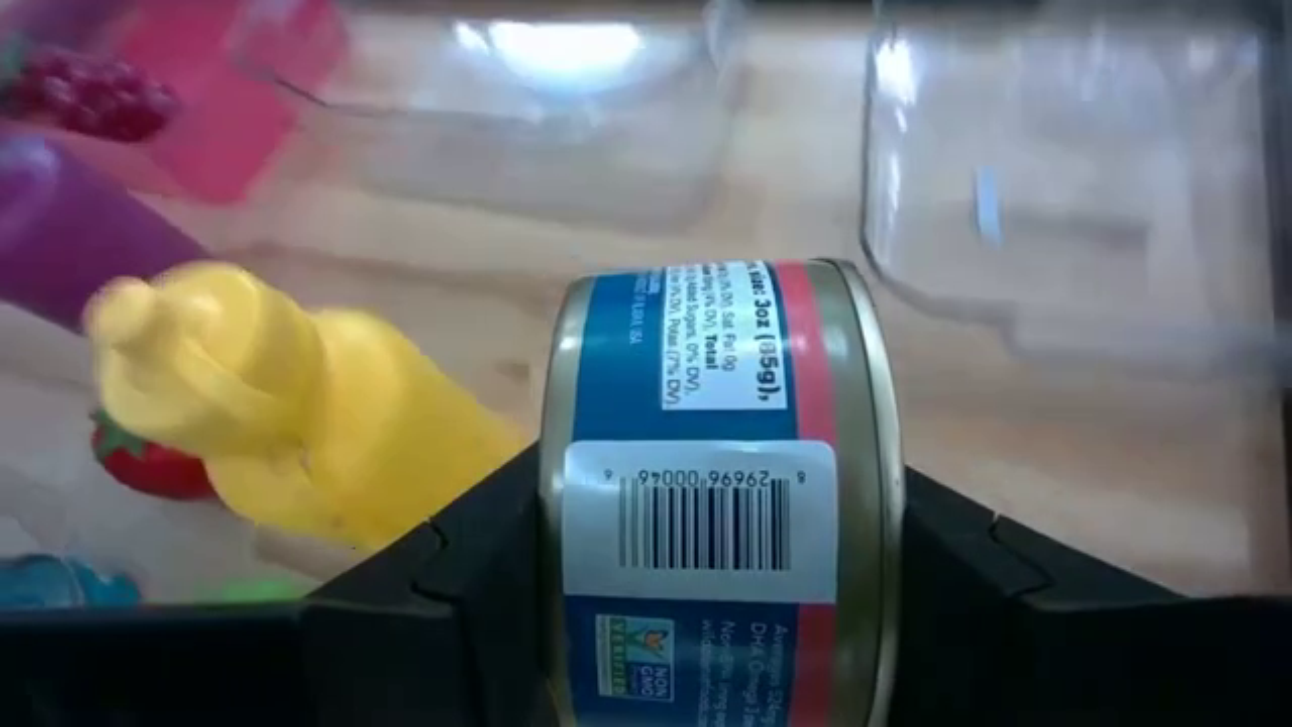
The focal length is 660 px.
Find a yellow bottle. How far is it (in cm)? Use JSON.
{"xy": [344, 441], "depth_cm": 18.1}
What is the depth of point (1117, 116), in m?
0.33
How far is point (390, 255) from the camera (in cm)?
39.8
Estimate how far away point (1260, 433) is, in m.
0.26
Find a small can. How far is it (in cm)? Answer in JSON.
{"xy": [719, 485], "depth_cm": 8.0}
